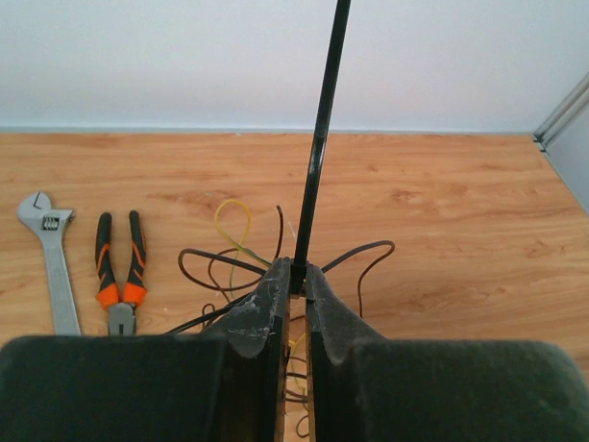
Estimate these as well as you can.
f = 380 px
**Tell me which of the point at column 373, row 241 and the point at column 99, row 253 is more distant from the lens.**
the point at column 373, row 241

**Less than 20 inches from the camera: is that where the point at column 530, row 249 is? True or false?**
false

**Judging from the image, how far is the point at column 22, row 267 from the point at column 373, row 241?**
around 18.3 inches

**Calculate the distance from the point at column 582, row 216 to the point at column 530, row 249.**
around 6.6 inches

